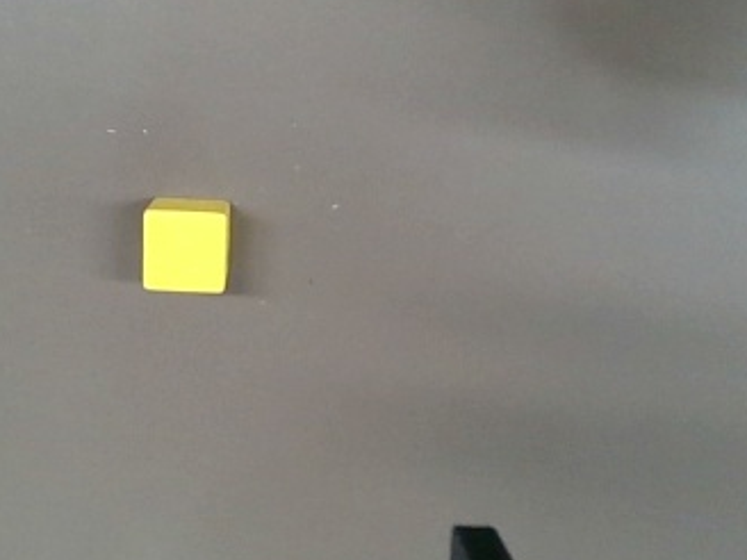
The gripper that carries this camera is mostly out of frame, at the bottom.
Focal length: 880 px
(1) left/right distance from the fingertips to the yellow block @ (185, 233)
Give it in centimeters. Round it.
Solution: 3 centimeters to the left
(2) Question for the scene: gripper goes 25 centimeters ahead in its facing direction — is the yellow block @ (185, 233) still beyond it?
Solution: yes
